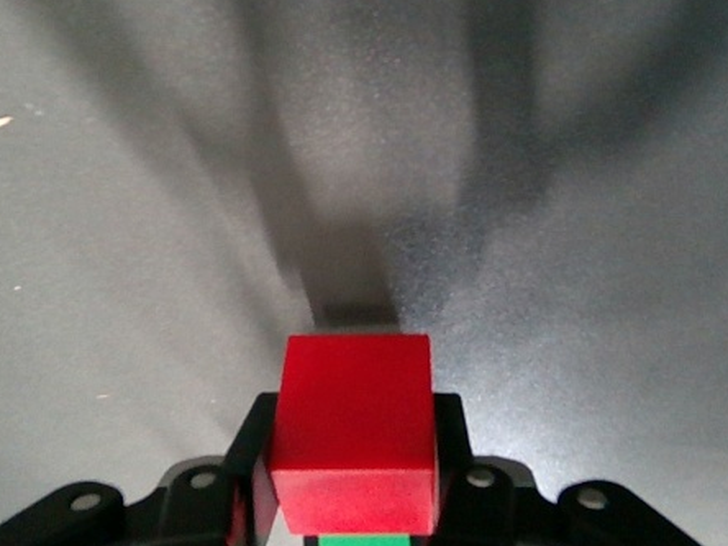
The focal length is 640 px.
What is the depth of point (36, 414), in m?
0.211
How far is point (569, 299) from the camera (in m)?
0.174
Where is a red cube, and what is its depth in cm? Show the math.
Location: (354, 433)
Opposite edges: (353, 335), (353, 533)
Size in pixels = 533 - 335 = 198 px
True size ~ 4.4 cm
Distance from the camera = focal length * true size / size in pixels = 640 * 4.4 / 198 = 14.2 cm
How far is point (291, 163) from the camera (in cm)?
13.4
